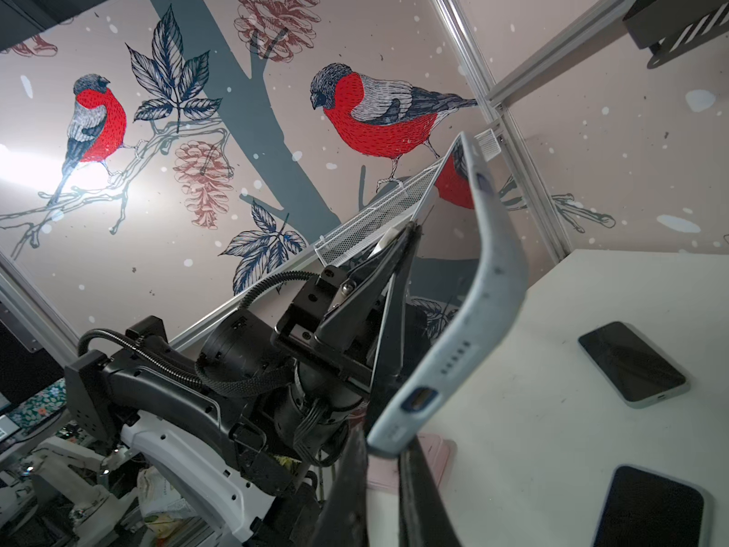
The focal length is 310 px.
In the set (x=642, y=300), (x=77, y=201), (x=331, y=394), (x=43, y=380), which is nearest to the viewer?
(x=331, y=394)

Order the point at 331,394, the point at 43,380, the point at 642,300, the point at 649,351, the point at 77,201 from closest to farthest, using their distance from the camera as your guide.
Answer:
1. the point at 331,394
2. the point at 649,351
3. the point at 642,300
4. the point at 77,201
5. the point at 43,380

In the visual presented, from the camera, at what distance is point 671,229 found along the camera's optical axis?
1.764 ft

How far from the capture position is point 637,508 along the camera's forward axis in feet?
0.945

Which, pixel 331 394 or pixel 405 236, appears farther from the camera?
pixel 331 394

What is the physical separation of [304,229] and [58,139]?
1.551 ft

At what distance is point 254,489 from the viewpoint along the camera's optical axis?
1.262 feet

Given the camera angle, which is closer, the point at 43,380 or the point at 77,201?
the point at 77,201

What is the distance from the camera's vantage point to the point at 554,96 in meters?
0.605

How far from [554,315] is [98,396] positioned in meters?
0.714

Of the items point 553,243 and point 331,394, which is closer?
point 331,394

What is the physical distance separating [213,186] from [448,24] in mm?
629

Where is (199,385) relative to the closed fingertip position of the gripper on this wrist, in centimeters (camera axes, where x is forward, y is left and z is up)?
(21.5, 16.6, -5.2)

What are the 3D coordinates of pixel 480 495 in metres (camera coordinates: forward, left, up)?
(0.408, -0.157, -0.278)

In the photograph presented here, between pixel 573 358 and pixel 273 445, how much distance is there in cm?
47.7

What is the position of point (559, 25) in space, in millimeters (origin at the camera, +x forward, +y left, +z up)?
(522, -348, 413)

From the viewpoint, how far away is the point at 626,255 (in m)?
0.615

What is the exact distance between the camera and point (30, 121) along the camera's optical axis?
1.972 feet

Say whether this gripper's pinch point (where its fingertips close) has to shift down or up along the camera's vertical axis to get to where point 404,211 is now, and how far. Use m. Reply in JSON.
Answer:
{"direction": "up", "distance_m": 0.179}

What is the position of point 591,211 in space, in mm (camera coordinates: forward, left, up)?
(671, -521, 132)

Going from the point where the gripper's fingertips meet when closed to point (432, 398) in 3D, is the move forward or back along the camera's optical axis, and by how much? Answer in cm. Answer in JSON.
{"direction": "back", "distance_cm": 2.2}

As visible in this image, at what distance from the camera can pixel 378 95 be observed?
0.702m

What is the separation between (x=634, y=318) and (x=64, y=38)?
1110mm

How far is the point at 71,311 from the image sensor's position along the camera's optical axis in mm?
639

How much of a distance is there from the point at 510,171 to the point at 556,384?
0.514m

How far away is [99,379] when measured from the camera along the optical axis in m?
0.332

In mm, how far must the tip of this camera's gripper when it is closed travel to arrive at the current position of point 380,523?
480
